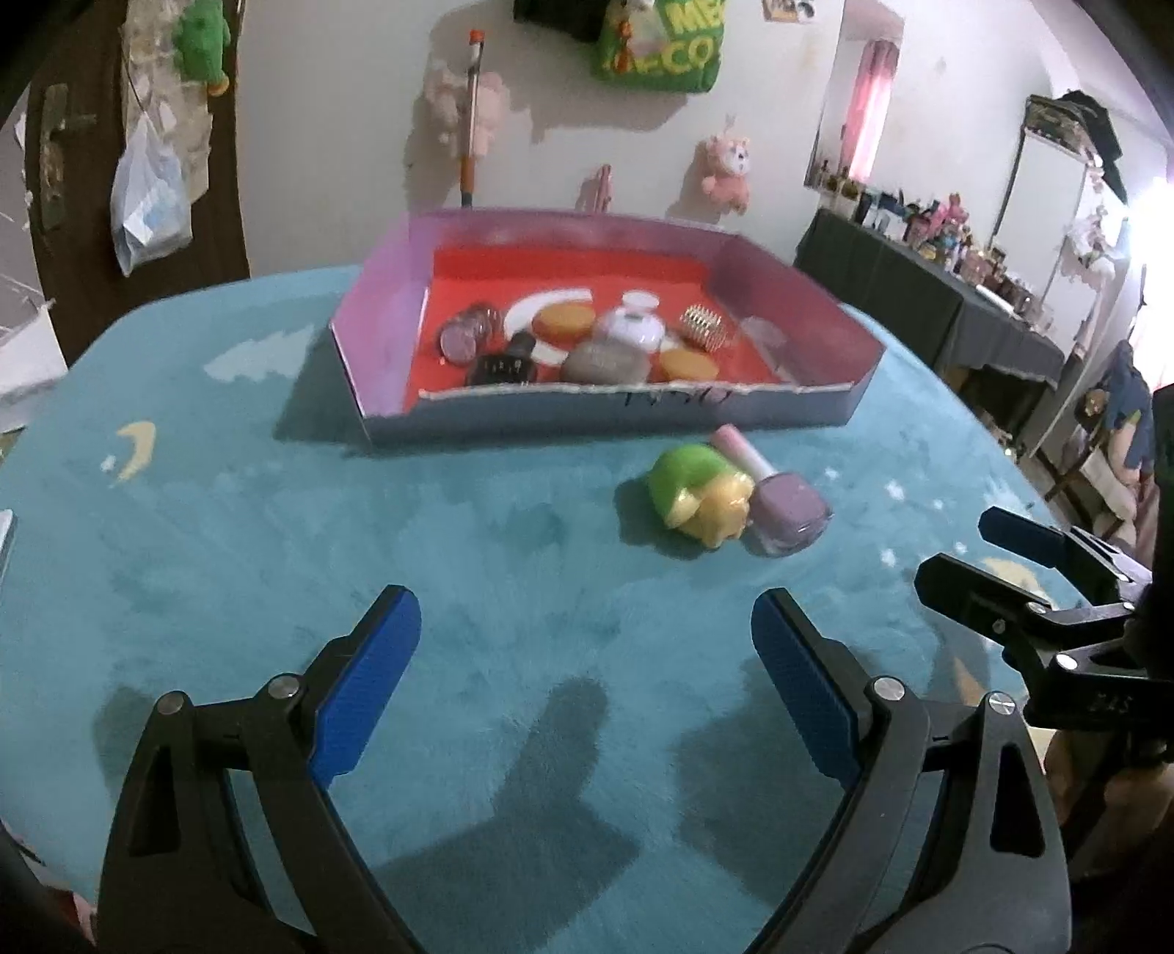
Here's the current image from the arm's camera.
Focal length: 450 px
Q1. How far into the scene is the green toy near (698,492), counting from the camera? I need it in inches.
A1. Approximately 7.2 in

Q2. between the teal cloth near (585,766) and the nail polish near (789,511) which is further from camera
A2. The nail polish

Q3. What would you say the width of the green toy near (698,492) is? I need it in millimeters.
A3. Approximately 48 mm

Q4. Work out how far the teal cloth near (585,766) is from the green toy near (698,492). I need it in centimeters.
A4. Approximately 11.5 cm

